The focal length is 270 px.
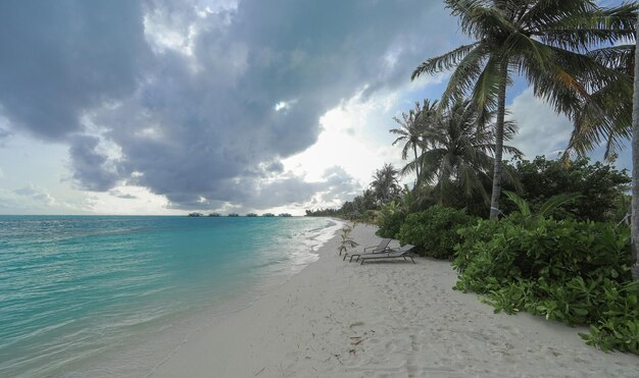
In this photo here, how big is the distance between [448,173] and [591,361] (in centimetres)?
1460

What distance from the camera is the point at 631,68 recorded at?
809cm

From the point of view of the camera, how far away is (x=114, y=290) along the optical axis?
8789 mm

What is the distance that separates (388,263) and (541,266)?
18.7 feet

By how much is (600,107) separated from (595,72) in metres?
1.36

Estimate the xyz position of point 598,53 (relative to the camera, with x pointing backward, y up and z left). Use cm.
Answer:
(-874, 434, -892)

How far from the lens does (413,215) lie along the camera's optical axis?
483 inches

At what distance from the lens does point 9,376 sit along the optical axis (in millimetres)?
4059

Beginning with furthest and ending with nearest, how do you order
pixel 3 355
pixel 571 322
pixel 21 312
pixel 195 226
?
pixel 195 226
pixel 21 312
pixel 3 355
pixel 571 322

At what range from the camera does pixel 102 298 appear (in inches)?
315

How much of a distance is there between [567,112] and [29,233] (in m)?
55.1

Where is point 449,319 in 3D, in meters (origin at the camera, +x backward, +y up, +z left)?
(-4.46, -2.13, -2.12)

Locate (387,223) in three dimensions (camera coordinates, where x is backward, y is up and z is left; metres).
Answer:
(-18.27, -2.32, -4.53)

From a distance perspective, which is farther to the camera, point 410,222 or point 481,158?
point 481,158

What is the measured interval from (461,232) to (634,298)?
146 inches

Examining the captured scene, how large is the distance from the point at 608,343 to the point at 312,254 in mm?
12764

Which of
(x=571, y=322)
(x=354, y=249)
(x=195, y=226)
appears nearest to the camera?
(x=571, y=322)

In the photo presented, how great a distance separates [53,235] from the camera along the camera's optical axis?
3322 centimetres

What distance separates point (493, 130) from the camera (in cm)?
1652

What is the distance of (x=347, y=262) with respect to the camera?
10812 mm

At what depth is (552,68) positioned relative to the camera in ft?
26.0

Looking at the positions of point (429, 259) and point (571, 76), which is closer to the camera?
point (571, 76)
